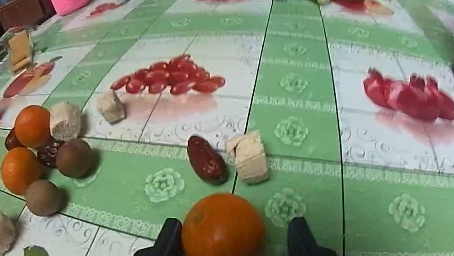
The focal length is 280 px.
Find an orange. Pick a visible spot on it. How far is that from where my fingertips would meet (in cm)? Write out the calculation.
Where the fingertips would meet: at (235, 233), depth ≈ 12.9 cm
Orange: at (222, 232), depth ≈ 9.8 cm
Forward = object depth - fingertip depth = 9.8 - 12.9 = -3.1 cm
Right of the fingertips ≈ -0.5 cm
Down from the fingertips ≈ -0.9 cm
Distance = √(forward² + right² + down²) = √((-3.1)² + (-0.5)² + (-0.9)²) = 3.3 cm
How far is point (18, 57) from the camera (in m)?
0.282
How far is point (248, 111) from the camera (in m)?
0.178
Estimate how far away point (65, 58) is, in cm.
26.7
